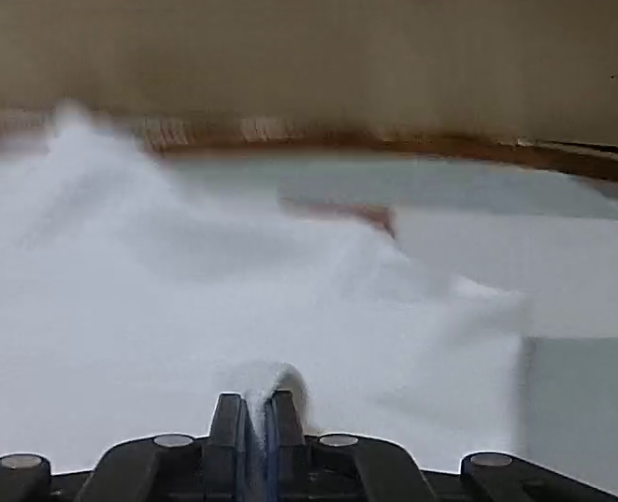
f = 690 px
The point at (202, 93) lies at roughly 298mm from the camera.
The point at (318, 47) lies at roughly 281mm from the camera.
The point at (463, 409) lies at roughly 190mm from the camera.
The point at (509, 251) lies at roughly 265mm from the camera.
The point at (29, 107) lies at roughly 301mm from the camera.
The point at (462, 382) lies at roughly 195mm from the camera.
